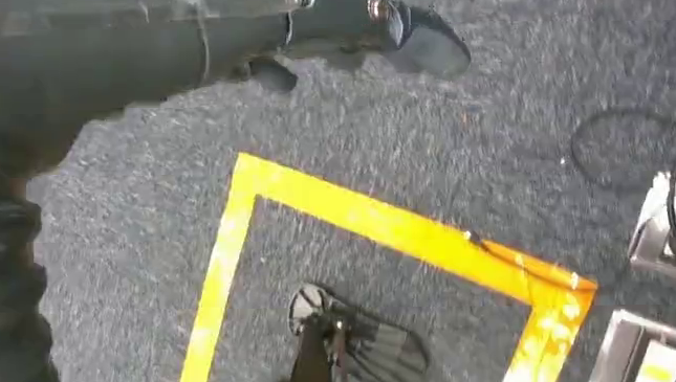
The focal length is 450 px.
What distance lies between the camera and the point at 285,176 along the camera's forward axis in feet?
2.359

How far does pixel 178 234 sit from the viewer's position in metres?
0.841

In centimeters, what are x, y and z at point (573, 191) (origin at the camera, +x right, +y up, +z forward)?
(27.9, 0.0, 51.7)

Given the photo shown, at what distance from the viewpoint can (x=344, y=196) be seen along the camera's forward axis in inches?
26.24

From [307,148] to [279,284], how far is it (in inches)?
8.84

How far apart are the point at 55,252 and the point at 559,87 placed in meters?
1.058

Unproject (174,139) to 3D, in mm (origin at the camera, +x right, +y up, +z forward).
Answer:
(-299, 94, 844)

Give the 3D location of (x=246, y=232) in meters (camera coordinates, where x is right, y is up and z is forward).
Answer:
(-0.153, -0.071, 0.763)

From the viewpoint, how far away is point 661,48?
0.479 metres

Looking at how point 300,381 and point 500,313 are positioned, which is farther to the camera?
point 500,313

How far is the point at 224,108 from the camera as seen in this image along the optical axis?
78.4 centimetres

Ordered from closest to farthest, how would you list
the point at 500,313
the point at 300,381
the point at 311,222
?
the point at 300,381 → the point at 500,313 → the point at 311,222

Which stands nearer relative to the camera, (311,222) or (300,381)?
(300,381)

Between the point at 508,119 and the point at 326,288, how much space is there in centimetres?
35.4

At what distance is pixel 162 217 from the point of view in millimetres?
861

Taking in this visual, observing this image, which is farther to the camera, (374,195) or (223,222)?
(223,222)

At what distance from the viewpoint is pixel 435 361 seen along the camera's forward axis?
595mm

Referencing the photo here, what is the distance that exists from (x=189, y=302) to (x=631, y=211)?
0.721 meters

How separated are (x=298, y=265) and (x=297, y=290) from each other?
0.131 ft

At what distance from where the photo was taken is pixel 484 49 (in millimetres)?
568

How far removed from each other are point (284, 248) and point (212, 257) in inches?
6.39

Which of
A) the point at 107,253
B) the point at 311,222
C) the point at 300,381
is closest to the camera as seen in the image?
the point at 300,381

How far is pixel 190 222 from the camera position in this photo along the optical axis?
2.713ft
